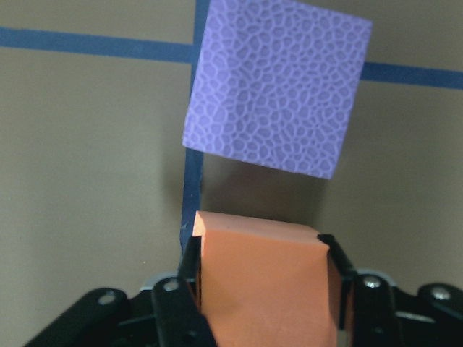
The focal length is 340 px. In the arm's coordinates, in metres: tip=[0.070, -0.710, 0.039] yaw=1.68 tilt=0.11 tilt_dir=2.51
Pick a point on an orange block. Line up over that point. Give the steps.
Orange block: pixel (265, 289)
Where the gripper would land: (261, 254)
Gap right in the picture ≈ -0.001 m
Gap up in the picture ≈ -0.004 m
Picture right, in the arm's axes = (cos(yaw), sin(yaw)) = (cos(1.68), sin(1.68)) = (-0.109, 0.994)
Picture up, in the arm's axes = (-sin(yaw), cos(yaw)) = (-0.994, -0.109)
Move = gap right · picture right + gap up · picture up = -0.001 · (-0.109, 0.994) + (-0.004) · (-0.994, -0.109) = (0.004, -0.001) m
Target = tip + move = (0.070, -0.710) + (0.004, -0.001) = (0.074, -0.711) m
Distance to move = √(0.004² + (-0.001)²) = 0.004 m
Lined up already (within 0.02 m)? 0.004 < 0.02, so yes
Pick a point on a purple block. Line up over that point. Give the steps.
Purple block: pixel (280, 64)
Where the gripper would land: (261, 254)
Gap right in the picture ≈ 0.004 m
Gap up in the picture ≈ 0.081 m
Picture right, in the arm's axes = (cos(yaw), sin(yaw)) = (cos(1.68), sin(1.68)) = (-0.109, 0.994)
Picture up, in the arm's axes = (-sin(yaw), cos(yaw)) = (-0.994, -0.109)
Move = gap right · picture right + gap up · picture up = 0.004 · (-0.109, 0.994) + 0.081 · (-0.994, -0.109) = (-0.081, -0.005) m
Target = tip + move = (0.070, -0.710) + (-0.081, -0.005) = (-0.011, -0.715) m
Distance to move = √((-0.081)² + (-0.005)²) = 0.081 m
Lined up already (within 0.02 m)? 0.081 ≥ 0.02, so no
